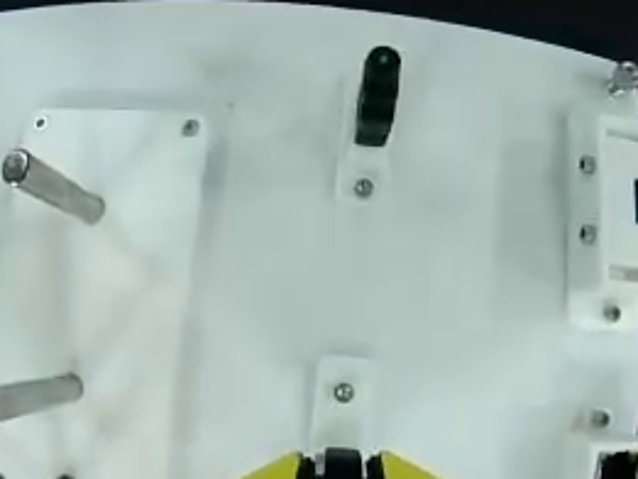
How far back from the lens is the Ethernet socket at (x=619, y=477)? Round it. It's roughly 4 in from the lens.
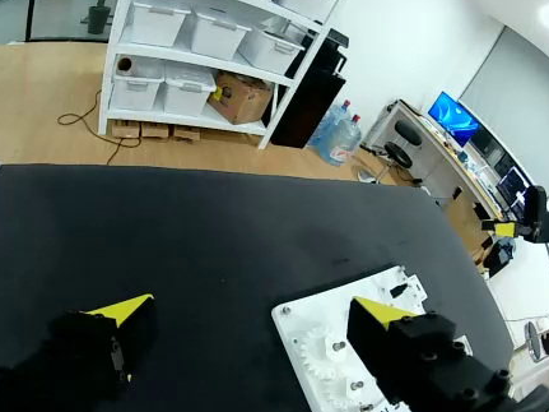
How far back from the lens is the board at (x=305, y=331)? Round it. It's roughly 11 in from the lens.
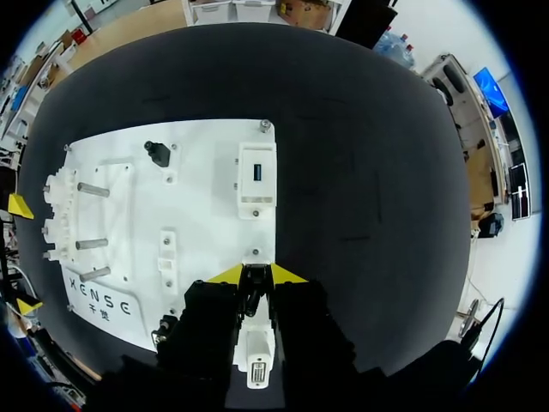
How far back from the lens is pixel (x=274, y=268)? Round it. It's roughly 4 in from the lens.
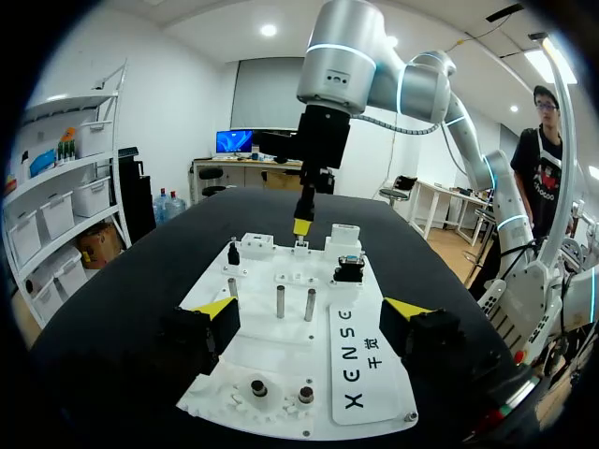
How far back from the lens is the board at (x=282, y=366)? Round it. It's roughly 6 in from the lens.
